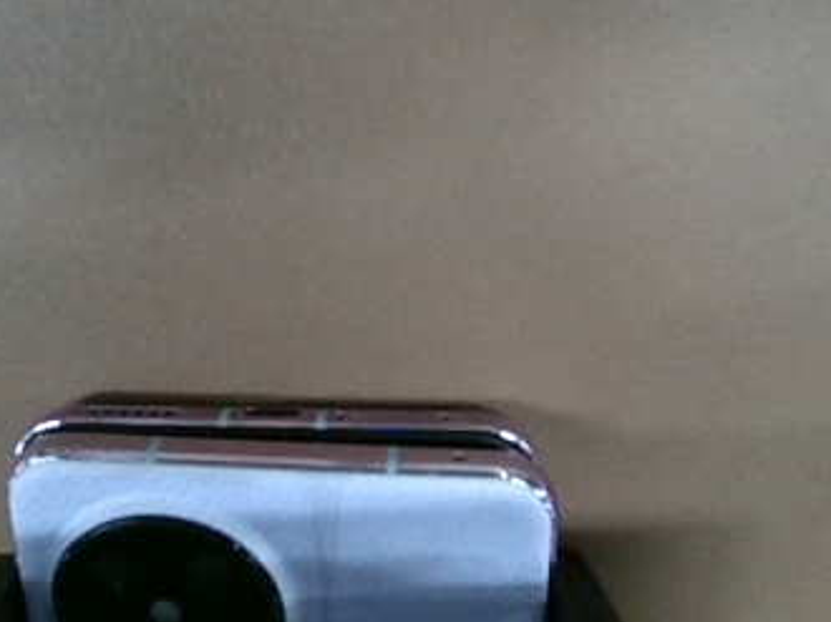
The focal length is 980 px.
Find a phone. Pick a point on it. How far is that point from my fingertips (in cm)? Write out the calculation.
Where the fingertips would meet: pixel (289, 577), depth ≈ 16.4 cm
Phone: pixel (288, 610), depth ≈ 13.2 cm
Forward = object depth − fingertip depth = 13.2 − 16.4 = -3.2 cm
Right of the fingertips ≈ 0.2 cm
Down from the fingertips ≈ -0.7 cm
Total distance = √(forward² + right² + down²) = √((-3.2)² + 0.2² + (-0.7)²) = 3.3 cm
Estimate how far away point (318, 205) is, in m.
0.127
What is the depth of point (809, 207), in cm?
12.1
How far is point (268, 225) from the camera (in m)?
0.129
